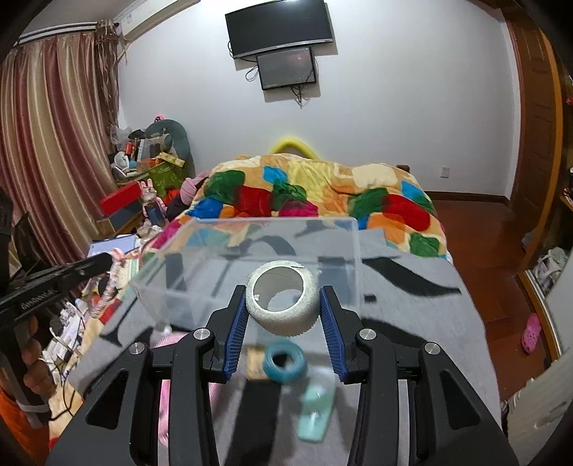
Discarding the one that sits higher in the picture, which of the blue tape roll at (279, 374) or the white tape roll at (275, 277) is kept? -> the blue tape roll
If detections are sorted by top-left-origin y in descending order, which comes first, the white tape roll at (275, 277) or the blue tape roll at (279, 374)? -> the blue tape roll
